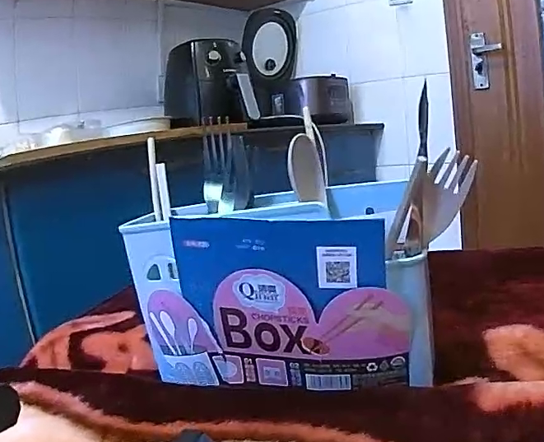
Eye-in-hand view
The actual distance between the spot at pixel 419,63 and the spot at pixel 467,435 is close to 152 cm.
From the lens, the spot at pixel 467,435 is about 21 cm away.
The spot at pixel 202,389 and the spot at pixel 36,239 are 61 cm apart.
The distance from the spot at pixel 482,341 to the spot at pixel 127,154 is 78 cm.
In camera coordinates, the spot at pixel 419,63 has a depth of 154 cm.
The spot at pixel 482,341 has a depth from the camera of 31 cm.
